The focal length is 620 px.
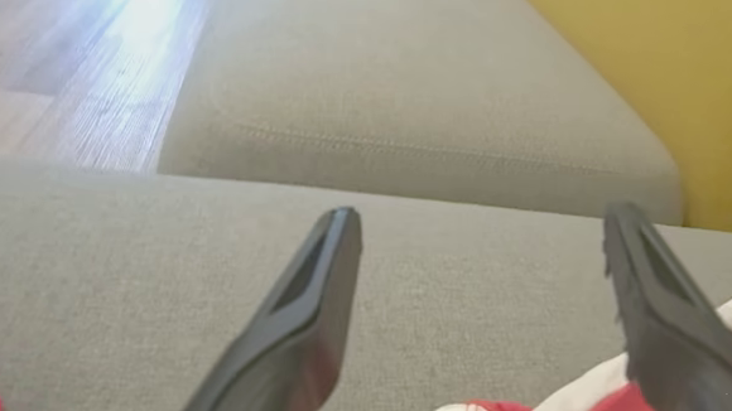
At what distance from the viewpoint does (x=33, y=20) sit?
147.7cm

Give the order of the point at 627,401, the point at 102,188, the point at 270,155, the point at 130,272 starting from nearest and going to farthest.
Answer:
the point at 627,401 < the point at 130,272 < the point at 102,188 < the point at 270,155

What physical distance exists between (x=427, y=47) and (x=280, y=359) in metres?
0.689

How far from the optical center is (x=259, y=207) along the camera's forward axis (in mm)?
410

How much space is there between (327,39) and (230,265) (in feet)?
1.350

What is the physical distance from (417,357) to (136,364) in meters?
0.123

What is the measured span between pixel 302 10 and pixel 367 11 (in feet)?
0.284

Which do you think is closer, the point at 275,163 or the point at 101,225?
the point at 101,225

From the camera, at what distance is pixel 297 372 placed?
0.079m

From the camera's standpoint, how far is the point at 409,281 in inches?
14.10

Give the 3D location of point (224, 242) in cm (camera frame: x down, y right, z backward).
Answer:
(2.0, -7.8, -37.0)

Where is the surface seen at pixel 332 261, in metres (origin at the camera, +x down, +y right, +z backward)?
(0.008, -0.005, -0.093)

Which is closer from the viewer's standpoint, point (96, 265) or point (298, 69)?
point (96, 265)

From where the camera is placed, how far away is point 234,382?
7.5cm

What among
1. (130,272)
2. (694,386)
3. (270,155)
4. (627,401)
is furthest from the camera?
(270,155)

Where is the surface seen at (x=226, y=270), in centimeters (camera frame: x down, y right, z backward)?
(3.4, -7.2, -34.7)

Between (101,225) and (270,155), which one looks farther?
(270,155)

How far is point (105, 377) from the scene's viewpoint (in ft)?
0.916

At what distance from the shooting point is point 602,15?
3.138 ft

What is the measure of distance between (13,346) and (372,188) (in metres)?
0.351

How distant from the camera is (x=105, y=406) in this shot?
268 mm

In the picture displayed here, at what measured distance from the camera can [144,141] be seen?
1162 millimetres

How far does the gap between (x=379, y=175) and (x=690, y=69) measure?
44.6 cm
